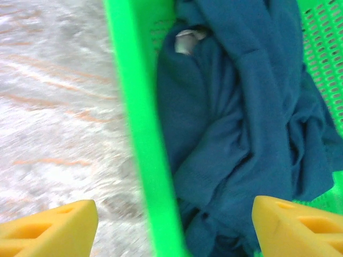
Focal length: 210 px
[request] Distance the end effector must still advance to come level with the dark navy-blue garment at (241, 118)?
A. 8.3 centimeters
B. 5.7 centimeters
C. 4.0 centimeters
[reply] A
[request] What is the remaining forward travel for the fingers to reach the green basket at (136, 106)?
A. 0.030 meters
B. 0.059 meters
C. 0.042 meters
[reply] C
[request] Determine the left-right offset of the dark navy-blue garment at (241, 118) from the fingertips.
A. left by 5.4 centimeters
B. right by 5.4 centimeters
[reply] B
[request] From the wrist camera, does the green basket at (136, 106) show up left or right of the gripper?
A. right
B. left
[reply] B
